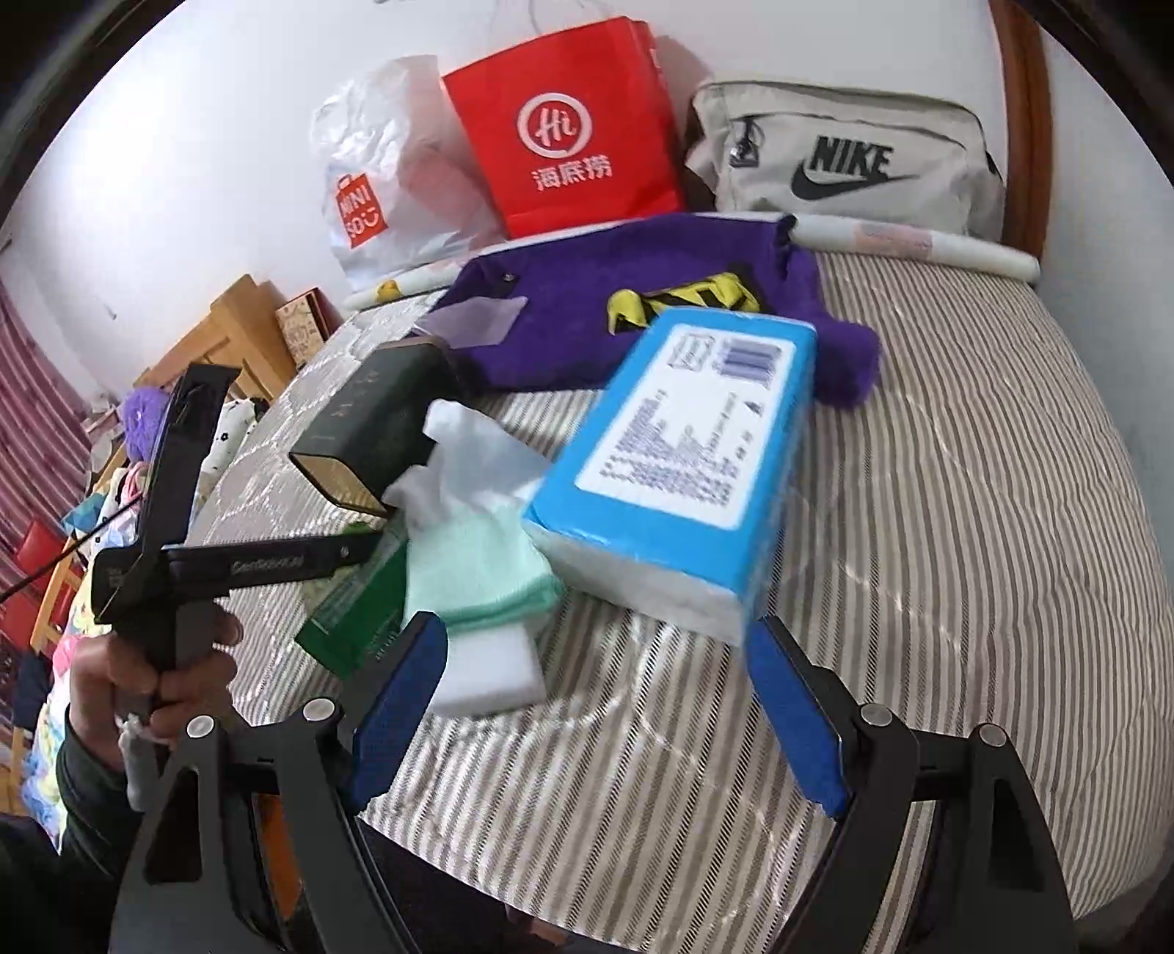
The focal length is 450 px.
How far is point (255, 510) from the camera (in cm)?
34.7
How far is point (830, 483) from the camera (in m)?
0.215
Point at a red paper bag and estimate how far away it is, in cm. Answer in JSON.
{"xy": [569, 117], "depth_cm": 36.6}
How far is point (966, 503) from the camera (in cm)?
18.2
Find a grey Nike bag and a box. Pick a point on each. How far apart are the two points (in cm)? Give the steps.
Grey Nike bag: pixel (780, 147), depth ≈ 32.2 cm
Box: pixel (658, 511), depth ≈ 15.8 cm
Gap in the image plane ≈ 39.2 cm
Depth gap = 32.2 - 15.8 = 16.4 cm
Distance = √(gap in the image plane² + depth gap²) = √(39.2² + 16.4²) = 42.5 cm
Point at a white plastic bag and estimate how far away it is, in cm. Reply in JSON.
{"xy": [401, 207], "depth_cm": 43.8}
